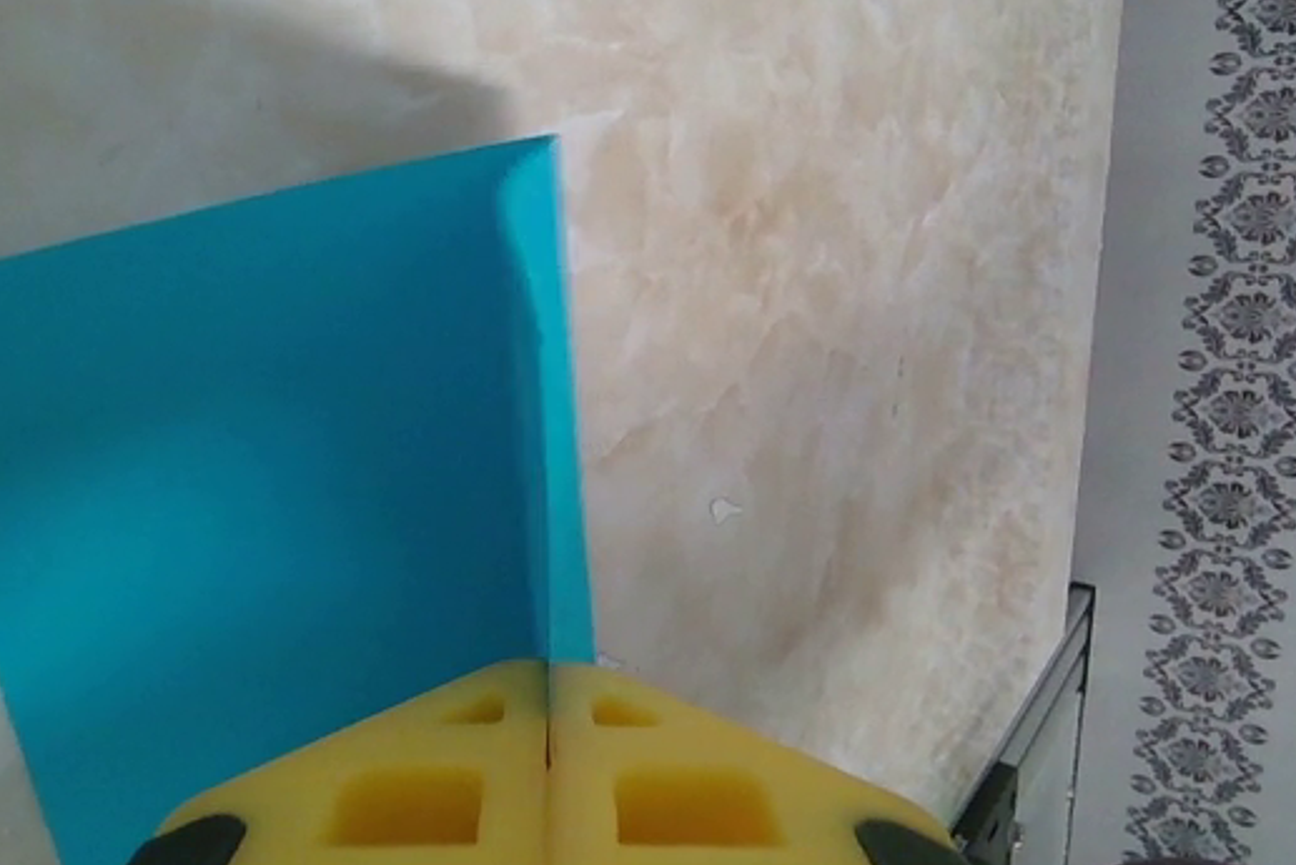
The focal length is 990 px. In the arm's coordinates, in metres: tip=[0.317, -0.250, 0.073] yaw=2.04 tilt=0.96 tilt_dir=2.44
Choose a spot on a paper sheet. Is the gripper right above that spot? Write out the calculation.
Paper sheet: pixel (254, 497)
Spot straight below the gripper: (234, 595)
Gap right in the image ≈ 0.004 m
Gap up in the image ≈ 0.012 m
Image right, in the arm's axes = (cos(yaw), sin(yaw)) = (cos(2.04), sin(2.04)) = (-0.452, 0.892)
Image up, in the arm's axes = (-sin(yaw), cos(yaw)) = (-0.892, -0.452)
Move = gap right × image right + gap up × image up = 0.004 × (-0.452, 0.892) + 0.012 × (-0.892, -0.452) = (-0.013, -0.002) m
Goal = tip + move = (0.317, -0.250) + (-0.013, -0.002) = (0.304, -0.252) m
Length of the move = √((-0.013)² + (-0.002)²) = 0.013 m
Lined up (within 0.02 m)? 0.013 < 0.02, so yes
